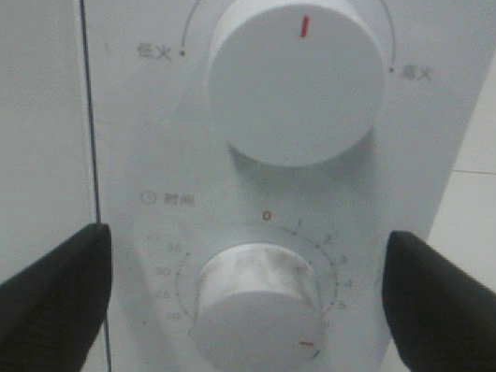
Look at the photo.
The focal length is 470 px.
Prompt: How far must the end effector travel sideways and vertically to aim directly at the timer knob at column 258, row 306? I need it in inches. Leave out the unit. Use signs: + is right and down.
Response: +0.0, +0.5

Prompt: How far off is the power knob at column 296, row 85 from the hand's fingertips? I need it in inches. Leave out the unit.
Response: 2.0

